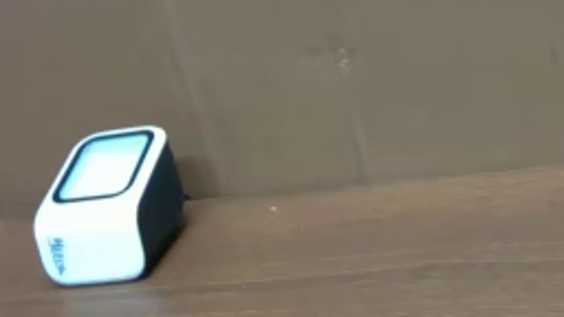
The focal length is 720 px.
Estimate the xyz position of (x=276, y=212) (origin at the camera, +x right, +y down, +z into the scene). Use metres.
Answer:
(-0.002, 0.049, 0.648)

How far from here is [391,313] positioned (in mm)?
450

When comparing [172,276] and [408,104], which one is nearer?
[172,276]

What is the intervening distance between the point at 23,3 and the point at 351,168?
1.095 ft

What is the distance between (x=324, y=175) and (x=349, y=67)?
0.11 m

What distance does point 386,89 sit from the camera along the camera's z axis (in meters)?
0.62

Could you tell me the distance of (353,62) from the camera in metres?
0.62

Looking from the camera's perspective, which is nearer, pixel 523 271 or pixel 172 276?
pixel 523 271

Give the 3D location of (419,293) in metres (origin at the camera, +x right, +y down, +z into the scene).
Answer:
(0.092, 0.090, 0.464)

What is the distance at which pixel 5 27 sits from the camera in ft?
2.37

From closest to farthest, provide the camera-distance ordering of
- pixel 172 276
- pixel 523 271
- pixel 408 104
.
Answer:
pixel 523 271, pixel 172 276, pixel 408 104

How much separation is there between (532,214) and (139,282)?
1.022 feet

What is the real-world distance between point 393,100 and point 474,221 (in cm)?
14.1

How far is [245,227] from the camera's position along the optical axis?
63.4 cm

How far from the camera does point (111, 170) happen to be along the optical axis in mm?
616

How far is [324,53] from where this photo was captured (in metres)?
0.63

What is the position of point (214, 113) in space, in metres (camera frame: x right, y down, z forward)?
(-0.058, -0.041, 0.685)

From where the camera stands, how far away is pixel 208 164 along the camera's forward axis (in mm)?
708

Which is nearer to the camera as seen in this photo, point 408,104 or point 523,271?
point 523,271

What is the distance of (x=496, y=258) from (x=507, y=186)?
0.12 m

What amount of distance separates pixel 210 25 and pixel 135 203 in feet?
0.58

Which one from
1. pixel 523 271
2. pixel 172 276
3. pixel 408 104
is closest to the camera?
pixel 523 271

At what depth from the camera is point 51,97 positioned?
2.419 ft
